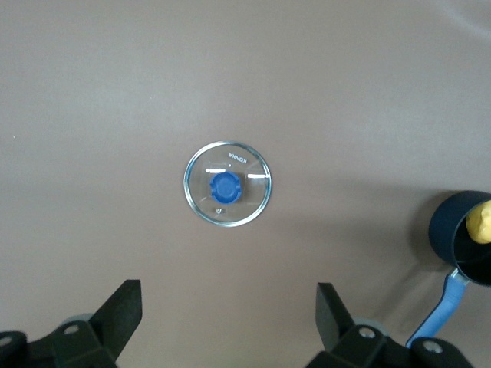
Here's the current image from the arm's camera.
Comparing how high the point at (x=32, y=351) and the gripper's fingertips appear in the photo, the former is lower.
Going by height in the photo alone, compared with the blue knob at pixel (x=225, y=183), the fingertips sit lower.
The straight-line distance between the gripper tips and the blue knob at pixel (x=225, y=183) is 15 in.
